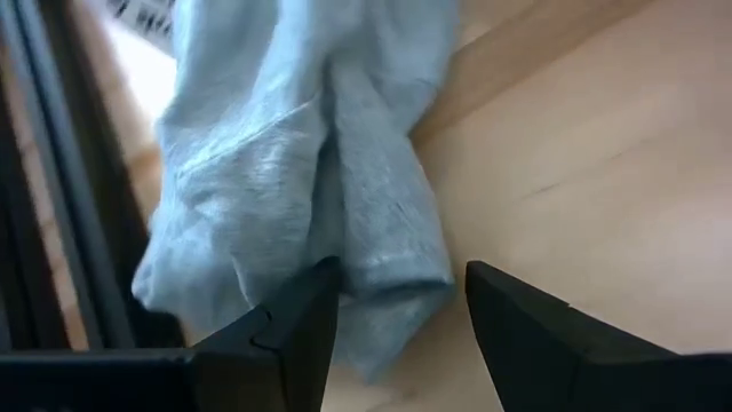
> What distance lies between the grey rag and the tips of the gripper?
a) 2.8 centimeters b) 4.0 centimeters
b
